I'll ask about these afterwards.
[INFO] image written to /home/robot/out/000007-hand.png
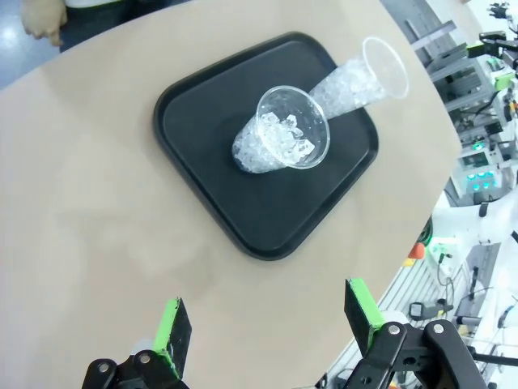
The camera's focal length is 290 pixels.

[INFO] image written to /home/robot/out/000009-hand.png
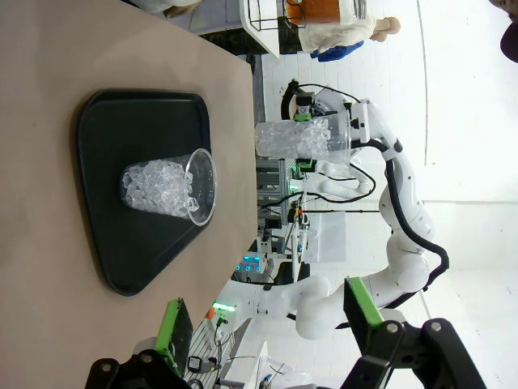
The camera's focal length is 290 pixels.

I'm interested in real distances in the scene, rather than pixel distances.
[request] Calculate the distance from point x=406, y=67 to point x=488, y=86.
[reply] My estimate is 118.1 cm.
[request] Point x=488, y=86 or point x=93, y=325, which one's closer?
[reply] Point x=93, y=325.
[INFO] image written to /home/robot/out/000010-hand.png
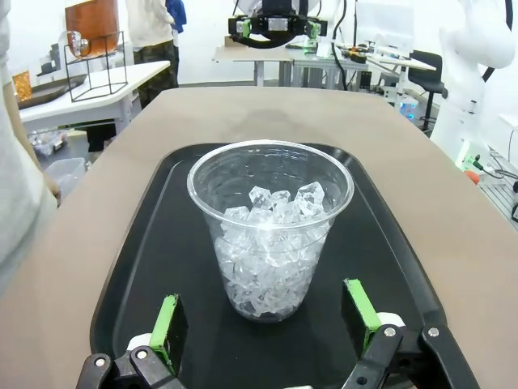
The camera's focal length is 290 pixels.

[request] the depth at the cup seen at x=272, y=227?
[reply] Approximately 13.4 cm.
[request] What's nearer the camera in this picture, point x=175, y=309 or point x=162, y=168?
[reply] Looks like point x=175, y=309.
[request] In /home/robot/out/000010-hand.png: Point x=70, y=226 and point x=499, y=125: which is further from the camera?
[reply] It would be point x=499, y=125.
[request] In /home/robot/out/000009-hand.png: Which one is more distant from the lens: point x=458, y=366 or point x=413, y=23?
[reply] Point x=413, y=23, by depth.
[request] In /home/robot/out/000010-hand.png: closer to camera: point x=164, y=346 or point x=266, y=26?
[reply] Point x=164, y=346 is closest.
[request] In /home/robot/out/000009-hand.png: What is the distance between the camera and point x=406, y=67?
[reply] I'd estimate 303.7 cm.
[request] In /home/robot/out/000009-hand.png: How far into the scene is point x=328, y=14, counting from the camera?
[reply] Around 73.8 cm.
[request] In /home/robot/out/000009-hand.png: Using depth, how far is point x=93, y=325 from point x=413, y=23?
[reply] Looks like 408.4 cm.
